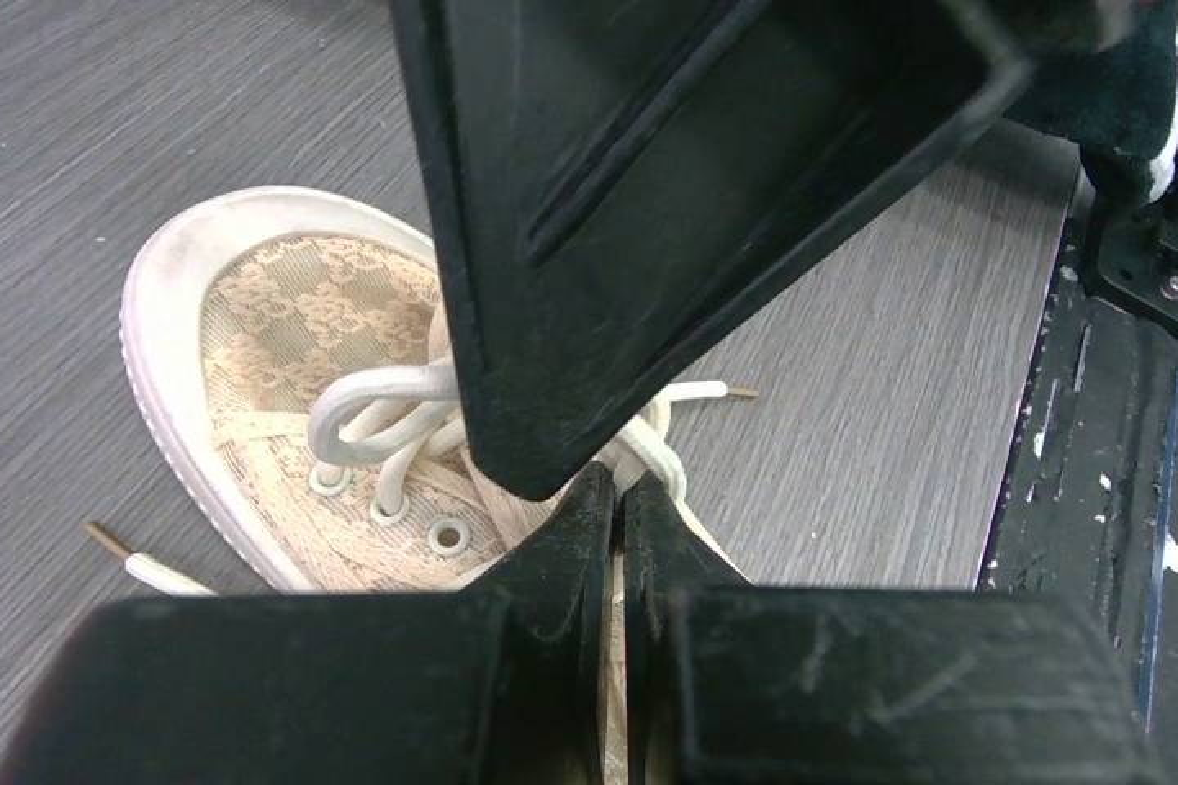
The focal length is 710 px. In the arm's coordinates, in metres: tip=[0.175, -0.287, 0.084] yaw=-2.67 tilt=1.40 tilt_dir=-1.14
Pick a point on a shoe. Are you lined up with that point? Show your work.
Shoe: at (283, 314)
Where the gripper would land if it went straight down: (616, 481)
Offset right in the picture ≈ -0.081 m
Offset up in the picture ≈ 0.047 m
Picture right, in the arm's axes = (cos(yaw), sin(yaw)) = (cos(-2.67), sin(-2.67)) = (-0.891, -0.454)
Picture up, in the arm's axes = (-sin(yaw), cos(yaw)) = (0.454, -0.891)
Move = offset right × picture right + offset up × picture up = -0.081 × (-0.891, -0.454) + 0.047 × (0.454, -0.891) = (0.094, -0.005) m
Target = tip + move = (0.175, -0.287) + (0.094, -0.005) = (0.269, -0.292) m
Length of the move = √(0.094² + (-0.005)²) = 0.094 m
Lined up (within 0.02 m)? 0.094 ≥ 0.02, so no
